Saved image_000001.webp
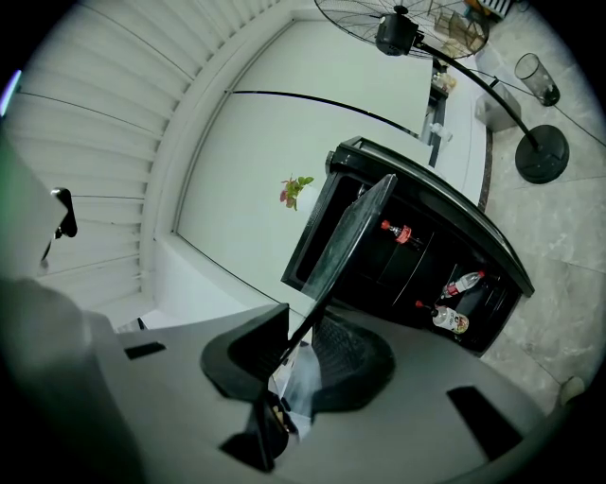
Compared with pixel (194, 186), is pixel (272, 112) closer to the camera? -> Yes.
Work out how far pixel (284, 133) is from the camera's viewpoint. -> About 102.1 centimeters.
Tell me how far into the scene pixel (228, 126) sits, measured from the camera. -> About 113.2 centimeters.
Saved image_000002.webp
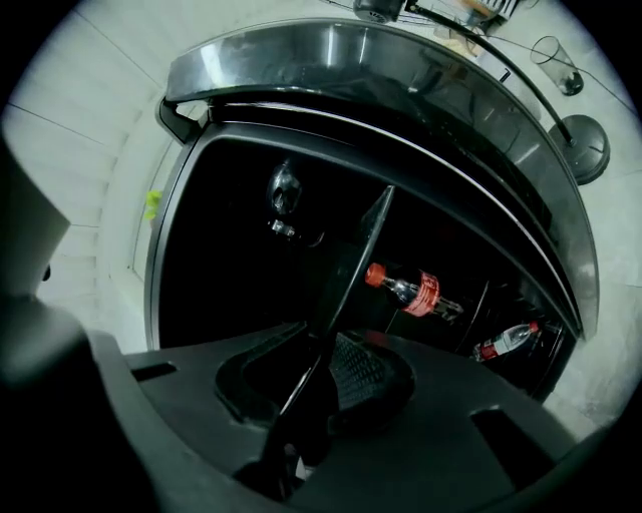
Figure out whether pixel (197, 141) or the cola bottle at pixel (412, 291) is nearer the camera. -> Pixel (197, 141).
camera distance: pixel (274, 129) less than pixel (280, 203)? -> Yes.
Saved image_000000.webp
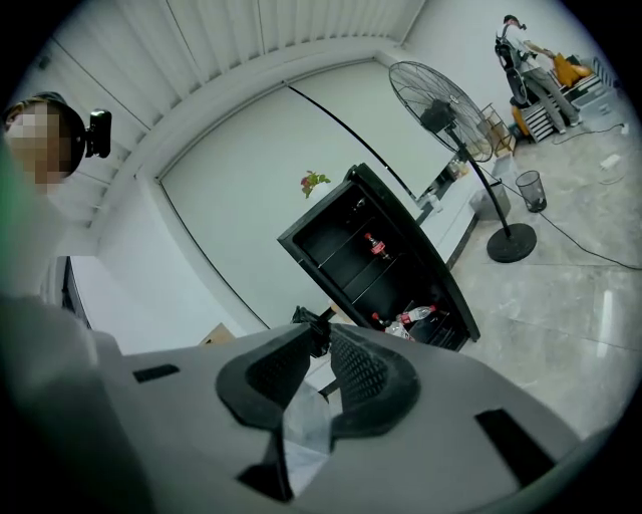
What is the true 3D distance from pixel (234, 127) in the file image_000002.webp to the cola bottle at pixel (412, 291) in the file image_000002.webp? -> About 24.9 centimeters.
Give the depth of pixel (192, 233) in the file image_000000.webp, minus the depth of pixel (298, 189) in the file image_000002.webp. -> 97.5 centimeters.
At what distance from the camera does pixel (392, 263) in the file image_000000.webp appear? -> About 62.6 centimeters.
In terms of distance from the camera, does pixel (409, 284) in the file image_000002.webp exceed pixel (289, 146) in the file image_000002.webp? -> Yes.
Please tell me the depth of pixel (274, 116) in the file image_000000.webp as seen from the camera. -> About 117.9 centimeters.
